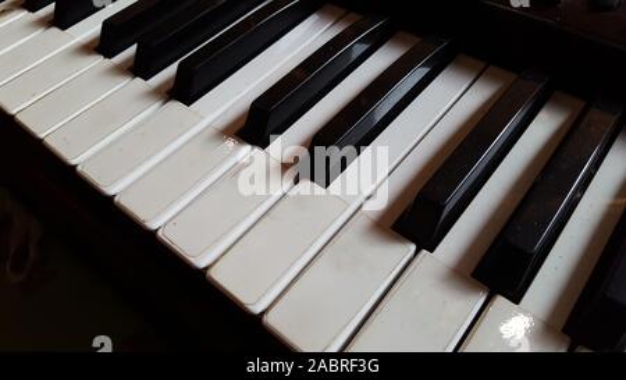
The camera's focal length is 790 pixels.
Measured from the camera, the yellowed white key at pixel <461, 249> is 280 millimeters away.
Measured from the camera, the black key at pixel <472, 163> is 288 millimeters away.
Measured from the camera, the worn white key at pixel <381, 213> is 291 millimeters away.
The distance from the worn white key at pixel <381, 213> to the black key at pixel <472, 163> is 38 millimeters.
